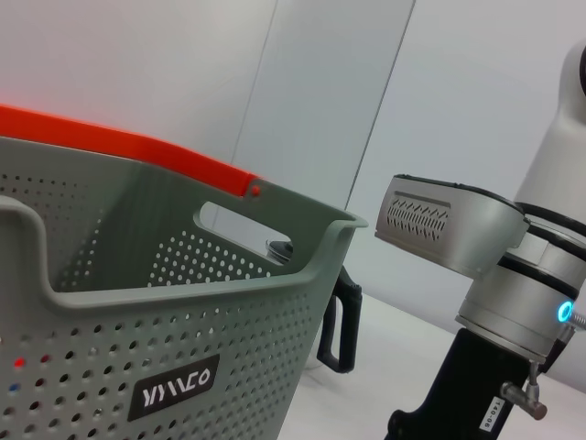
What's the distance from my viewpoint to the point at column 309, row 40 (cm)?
71 centimeters.

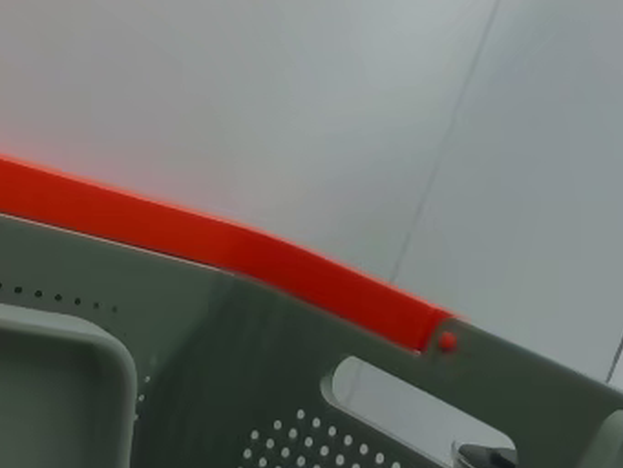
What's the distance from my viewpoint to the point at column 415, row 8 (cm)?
62 centimeters.

